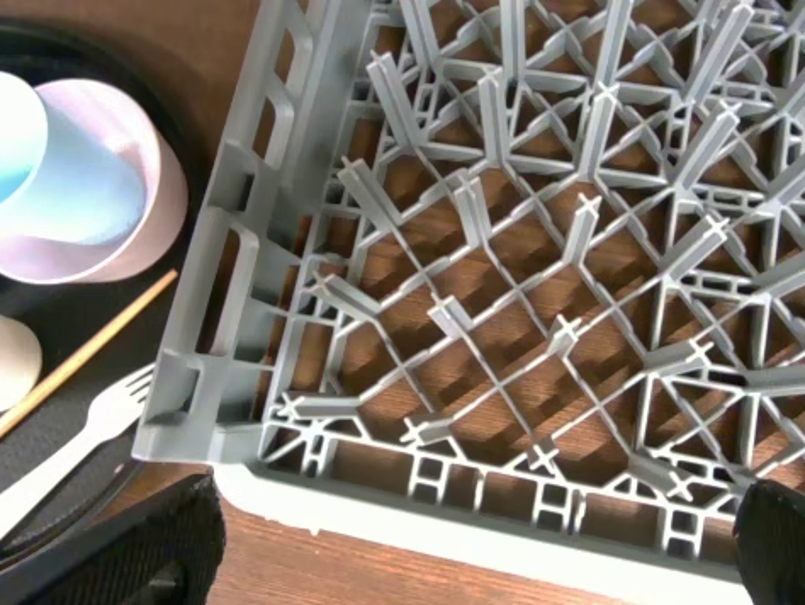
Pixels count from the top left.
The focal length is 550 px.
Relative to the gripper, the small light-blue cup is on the left.
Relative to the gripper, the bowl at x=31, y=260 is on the left.
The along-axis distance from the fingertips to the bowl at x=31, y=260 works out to 231 mm.
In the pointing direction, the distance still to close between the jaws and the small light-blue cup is 207 mm.
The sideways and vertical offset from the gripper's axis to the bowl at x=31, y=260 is 268 mm left and 39 mm down.
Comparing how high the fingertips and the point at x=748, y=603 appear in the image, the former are higher.
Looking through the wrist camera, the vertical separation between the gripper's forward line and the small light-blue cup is 11 mm up.
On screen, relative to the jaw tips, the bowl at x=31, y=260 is higher.
